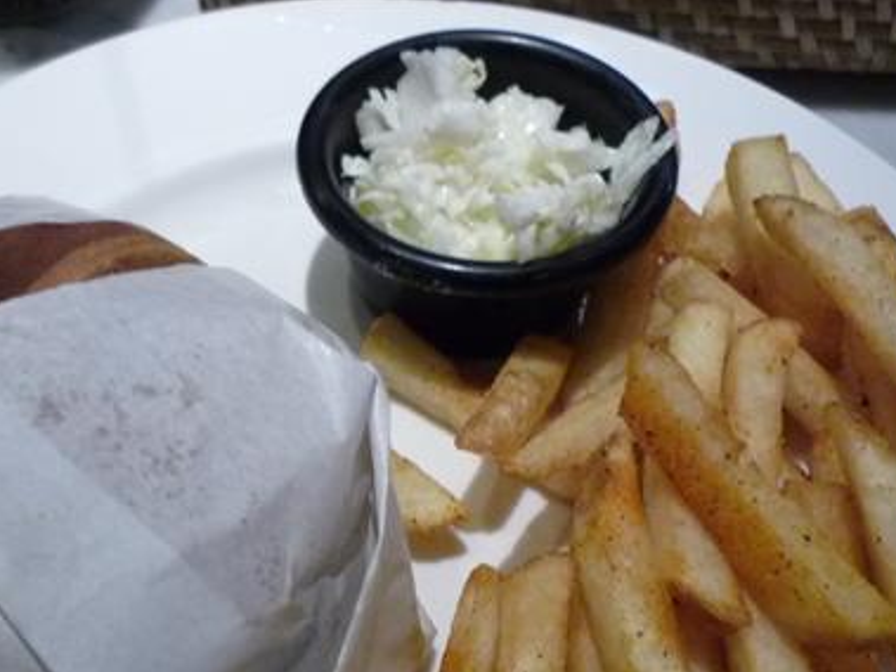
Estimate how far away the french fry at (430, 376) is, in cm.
23.5
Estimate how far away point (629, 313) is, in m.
0.23
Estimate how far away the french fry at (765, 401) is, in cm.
20.6
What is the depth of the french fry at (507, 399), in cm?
21.9
